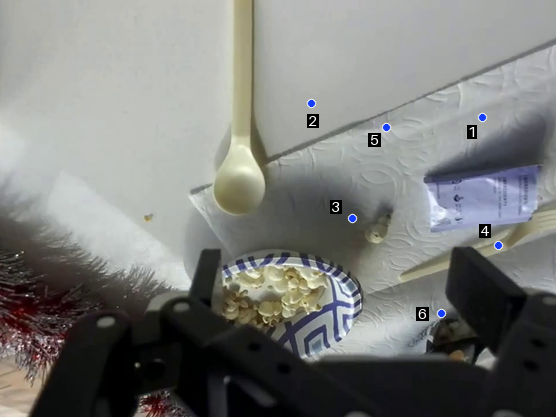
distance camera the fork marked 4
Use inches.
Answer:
13.8 inches from the camera.
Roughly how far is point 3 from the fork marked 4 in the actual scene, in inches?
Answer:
They're about 4.9 inches apart.
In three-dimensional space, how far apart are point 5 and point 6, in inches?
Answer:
approx 8.3 inches
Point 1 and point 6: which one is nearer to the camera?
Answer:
Point 1, by the look of it.
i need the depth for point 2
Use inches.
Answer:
The depth is 10.3 inches.
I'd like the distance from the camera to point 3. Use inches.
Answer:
It's 12.8 inches away.
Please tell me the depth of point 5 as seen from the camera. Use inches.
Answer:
Approximately 10.9 inches.
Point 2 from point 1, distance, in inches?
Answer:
My estimate is 4.5 inches.
